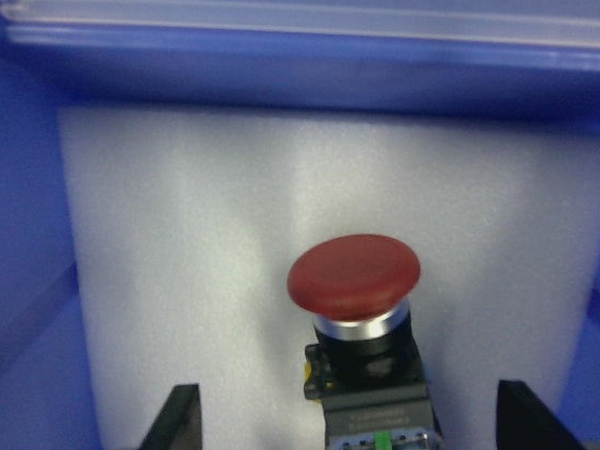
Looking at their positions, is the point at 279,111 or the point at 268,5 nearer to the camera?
the point at 268,5

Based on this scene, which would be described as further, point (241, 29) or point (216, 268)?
point (216, 268)

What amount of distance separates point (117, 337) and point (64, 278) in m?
0.032

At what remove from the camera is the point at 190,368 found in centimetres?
18.8

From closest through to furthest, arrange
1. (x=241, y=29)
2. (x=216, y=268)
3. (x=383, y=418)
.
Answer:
(x=241, y=29)
(x=383, y=418)
(x=216, y=268)

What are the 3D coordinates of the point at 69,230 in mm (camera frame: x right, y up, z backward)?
(-75, -2, -165)

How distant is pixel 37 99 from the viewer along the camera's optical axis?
0.456 ft

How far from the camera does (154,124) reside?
6.21 inches

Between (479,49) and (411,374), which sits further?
(411,374)

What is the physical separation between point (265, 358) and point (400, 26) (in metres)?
0.125

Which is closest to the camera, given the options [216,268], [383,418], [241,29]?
[241,29]

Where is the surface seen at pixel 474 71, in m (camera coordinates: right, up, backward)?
(0.041, 0.036, -0.118)

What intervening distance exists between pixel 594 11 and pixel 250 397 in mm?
164

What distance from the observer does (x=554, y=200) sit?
0.530 ft

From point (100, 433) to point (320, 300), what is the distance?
0.379 ft

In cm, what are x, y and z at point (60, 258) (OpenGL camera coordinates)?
(-7.6, -1.1, -16.1)

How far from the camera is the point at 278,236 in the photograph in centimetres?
17.0

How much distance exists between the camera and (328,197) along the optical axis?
6.49 inches

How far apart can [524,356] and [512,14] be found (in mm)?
122

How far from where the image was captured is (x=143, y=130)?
0.519 ft

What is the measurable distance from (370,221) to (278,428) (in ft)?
0.300

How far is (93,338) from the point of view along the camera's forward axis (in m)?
0.184

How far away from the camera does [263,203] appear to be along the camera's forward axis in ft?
0.545
